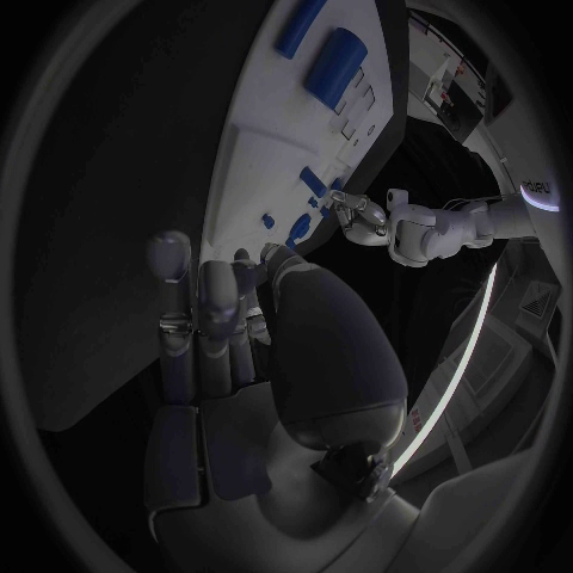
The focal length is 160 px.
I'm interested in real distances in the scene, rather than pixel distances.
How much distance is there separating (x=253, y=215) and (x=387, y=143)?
1.696ft

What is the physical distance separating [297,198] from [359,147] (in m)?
0.177

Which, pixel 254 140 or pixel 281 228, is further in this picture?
pixel 281 228

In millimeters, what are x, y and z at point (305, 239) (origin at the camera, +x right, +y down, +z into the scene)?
(70, -119, 495)

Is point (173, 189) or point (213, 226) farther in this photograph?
point (213, 226)

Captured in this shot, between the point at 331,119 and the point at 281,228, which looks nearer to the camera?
the point at 331,119

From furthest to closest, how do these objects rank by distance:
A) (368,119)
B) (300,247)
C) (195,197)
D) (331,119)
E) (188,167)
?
(300,247) > (368,119) > (331,119) > (195,197) > (188,167)

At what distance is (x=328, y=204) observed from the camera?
40.4 cm

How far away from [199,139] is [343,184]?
369mm

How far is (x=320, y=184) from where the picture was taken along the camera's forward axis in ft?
0.596

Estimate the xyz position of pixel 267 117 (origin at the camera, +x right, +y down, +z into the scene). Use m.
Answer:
(-0.013, -0.119, 0.111)

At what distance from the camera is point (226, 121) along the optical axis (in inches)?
3.75

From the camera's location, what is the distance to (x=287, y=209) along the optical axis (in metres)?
0.238

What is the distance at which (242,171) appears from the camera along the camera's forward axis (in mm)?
125

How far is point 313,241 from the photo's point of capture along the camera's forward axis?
64.7 centimetres

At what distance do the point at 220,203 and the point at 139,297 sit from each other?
5.29 inches

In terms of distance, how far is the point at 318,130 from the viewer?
16.2cm

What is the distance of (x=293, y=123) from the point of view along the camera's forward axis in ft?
0.434

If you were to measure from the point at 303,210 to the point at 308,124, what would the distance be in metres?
0.177

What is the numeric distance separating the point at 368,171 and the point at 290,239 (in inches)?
14.71

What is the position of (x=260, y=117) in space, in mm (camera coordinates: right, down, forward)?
(-19, -115, 107)

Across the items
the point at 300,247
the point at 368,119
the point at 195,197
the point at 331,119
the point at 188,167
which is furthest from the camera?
the point at 300,247

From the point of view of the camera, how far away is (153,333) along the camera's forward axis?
0.701 feet
